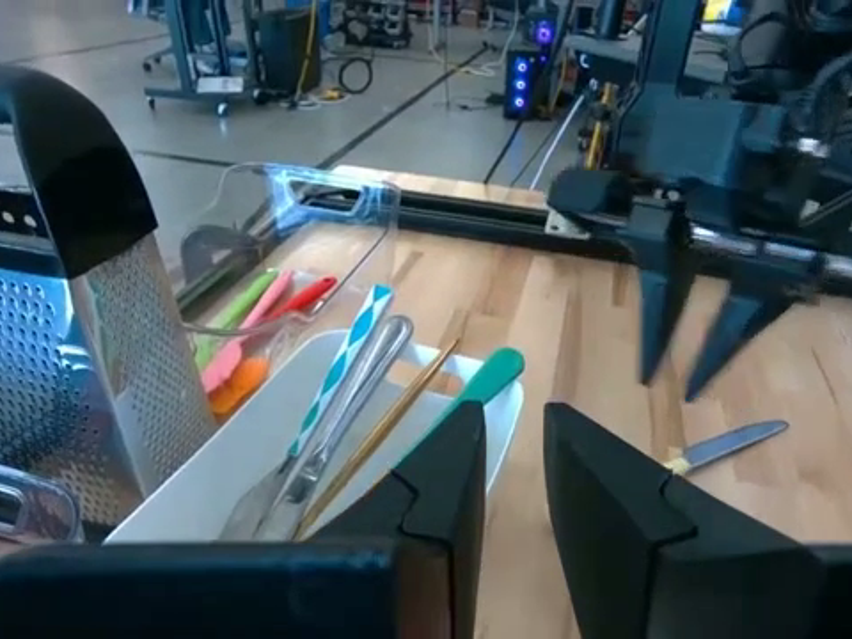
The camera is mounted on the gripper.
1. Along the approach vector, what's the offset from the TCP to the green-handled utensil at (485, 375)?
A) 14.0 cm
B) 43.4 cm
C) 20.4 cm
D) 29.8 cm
C) 20.4 cm
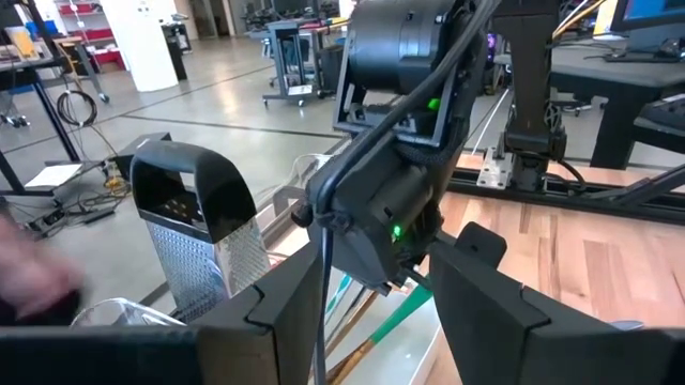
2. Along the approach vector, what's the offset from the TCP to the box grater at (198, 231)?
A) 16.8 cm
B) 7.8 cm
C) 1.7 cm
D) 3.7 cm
A) 16.8 cm
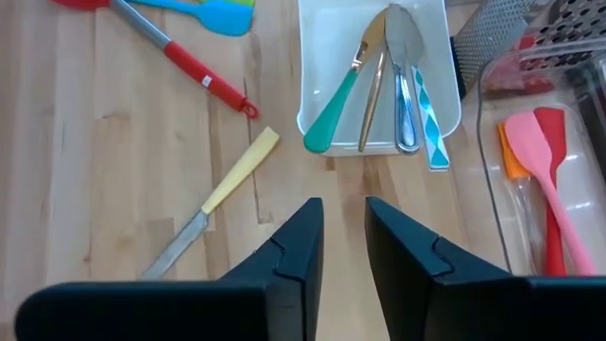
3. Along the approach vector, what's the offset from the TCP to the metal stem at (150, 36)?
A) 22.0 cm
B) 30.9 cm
B) 30.9 cm
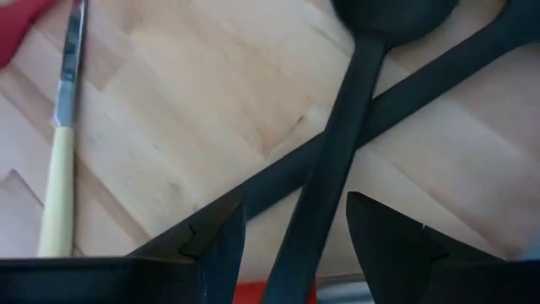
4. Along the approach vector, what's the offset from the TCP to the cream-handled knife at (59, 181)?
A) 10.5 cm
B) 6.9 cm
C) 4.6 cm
B) 6.9 cm
